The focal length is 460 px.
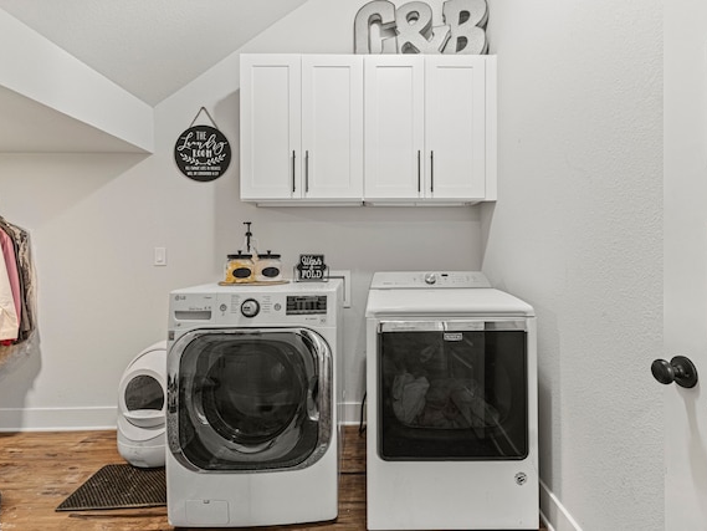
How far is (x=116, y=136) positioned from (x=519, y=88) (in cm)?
204

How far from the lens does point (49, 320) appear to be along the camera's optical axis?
2866 mm

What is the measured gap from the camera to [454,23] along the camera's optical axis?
8.51 feet

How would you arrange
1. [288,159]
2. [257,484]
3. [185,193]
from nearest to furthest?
[257,484], [288,159], [185,193]

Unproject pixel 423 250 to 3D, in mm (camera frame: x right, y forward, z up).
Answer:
(428, 2814, 91)

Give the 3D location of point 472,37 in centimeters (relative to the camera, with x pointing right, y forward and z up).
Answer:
(66, 253, 126)

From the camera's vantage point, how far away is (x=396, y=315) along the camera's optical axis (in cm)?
175

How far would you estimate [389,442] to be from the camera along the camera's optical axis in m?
1.75

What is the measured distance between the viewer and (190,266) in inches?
113

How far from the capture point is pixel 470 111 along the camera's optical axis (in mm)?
2399

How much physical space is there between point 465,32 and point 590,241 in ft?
5.45

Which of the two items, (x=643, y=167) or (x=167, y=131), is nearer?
(x=643, y=167)

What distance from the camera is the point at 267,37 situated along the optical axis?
2778mm

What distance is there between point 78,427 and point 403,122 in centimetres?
264

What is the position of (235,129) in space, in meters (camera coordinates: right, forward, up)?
(-0.72, 2.83, 0.83)

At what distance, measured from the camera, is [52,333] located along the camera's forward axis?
2869 mm

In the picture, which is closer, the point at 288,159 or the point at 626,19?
the point at 626,19

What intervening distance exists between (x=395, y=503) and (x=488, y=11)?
8.24 feet

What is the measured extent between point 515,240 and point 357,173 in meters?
0.87

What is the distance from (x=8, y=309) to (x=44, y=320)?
0.32m

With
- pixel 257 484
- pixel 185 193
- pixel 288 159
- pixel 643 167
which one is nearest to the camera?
pixel 643 167

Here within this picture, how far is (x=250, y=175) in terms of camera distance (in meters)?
2.42

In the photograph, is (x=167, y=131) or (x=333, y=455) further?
(x=167, y=131)
